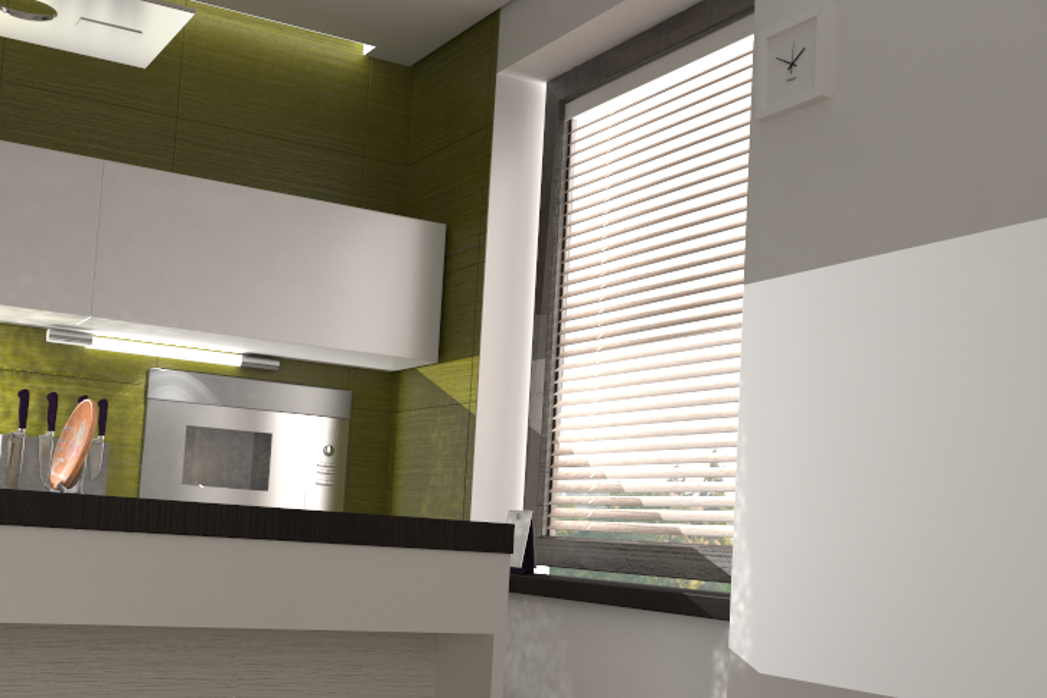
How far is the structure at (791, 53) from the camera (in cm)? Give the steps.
Endpoints: (830, 3), (756, 117)
Physical size ~ 26.4 cm
Size in the image = sqrt((830 - 756)**2 + (117 - 3)**2) = 136 px
Focal length ~ 1280 px
Distance = focal length * physical size / size in the image = 1280 * 26.4 / 136 = 248.5 cm
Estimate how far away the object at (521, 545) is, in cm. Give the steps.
Endpoints: (519, 510), (522, 572)
Physical size ~ 16.9 cm
Size in the image = sqrt((522 - 519)**2 + (572 - 510)**2) = 62 px
Distance = focal length * physical size / size in the image = 1280 * 16.9 / 62 = 348.9 cm
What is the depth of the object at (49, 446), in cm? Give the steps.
Endpoints: (51, 391), (45, 489)
Physical size ~ 27.2 cm
Size in the image = sqrt((51 - 45)**2 + (489 - 391)**2) = 98 px
Distance = focal length * physical size / size in the image = 1280 * 27.2 / 98 = 355.3 cm
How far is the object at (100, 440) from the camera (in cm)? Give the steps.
Endpoints: (103, 398), (93, 480)
Physical size ~ 23.3 cm
Size in the image = sqrt((103 - 93)**2 + (480 - 398)**2) = 83 px
Distance = focal length * physical size / size in the image = 1280 * 23.3 / 83 = 359.3 cm
